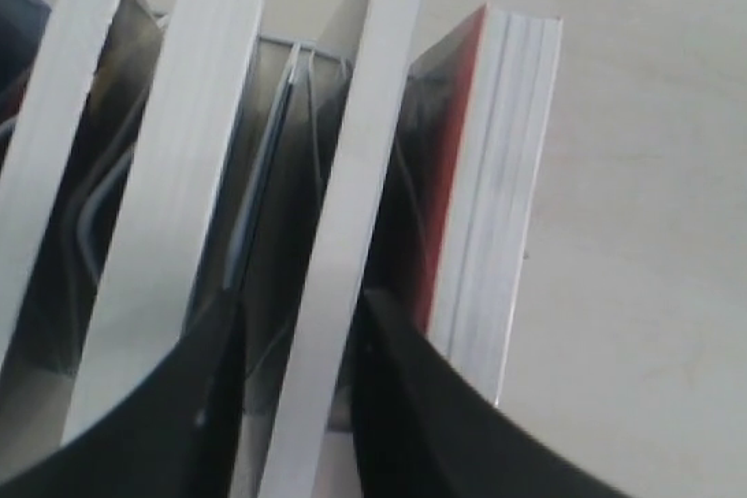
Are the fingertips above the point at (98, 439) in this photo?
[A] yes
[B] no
A
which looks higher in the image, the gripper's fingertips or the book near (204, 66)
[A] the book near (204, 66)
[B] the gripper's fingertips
A
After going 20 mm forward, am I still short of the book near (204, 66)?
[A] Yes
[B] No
A
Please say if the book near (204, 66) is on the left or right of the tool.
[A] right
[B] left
B
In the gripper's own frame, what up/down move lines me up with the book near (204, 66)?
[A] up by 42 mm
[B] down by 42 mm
A
